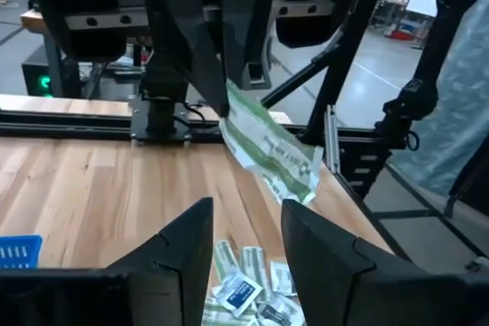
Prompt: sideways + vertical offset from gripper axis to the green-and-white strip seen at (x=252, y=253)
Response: right: 2.8 centimeters and down: 20.6 centimeters

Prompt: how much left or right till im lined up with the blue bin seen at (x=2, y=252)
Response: left: 25.8 centimeters

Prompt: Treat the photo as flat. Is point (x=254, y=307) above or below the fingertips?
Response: below

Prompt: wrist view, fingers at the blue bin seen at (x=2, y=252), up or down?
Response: down

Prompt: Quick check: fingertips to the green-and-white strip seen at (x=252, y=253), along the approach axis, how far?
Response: 25.5 centimeters

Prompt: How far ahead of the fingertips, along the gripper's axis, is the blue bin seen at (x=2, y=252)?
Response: 17.3 centimeters

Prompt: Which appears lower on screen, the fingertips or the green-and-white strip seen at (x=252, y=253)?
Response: the green-and-white strip seen at (x=252, y=253)

